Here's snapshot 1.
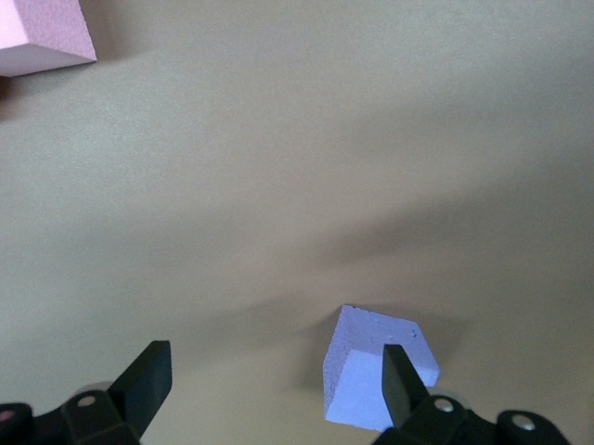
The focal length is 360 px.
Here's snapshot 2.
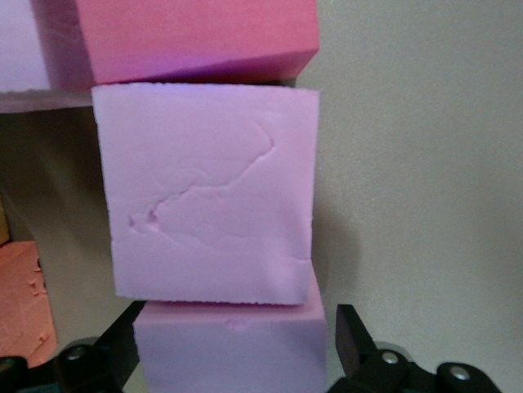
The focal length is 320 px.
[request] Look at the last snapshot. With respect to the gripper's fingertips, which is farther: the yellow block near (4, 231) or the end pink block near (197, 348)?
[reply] yellow block
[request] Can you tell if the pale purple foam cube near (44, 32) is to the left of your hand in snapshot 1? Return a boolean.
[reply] True
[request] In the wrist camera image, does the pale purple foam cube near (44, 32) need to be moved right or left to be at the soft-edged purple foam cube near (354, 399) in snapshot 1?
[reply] right
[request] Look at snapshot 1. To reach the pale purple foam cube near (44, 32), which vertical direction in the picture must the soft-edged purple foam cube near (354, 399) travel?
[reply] up
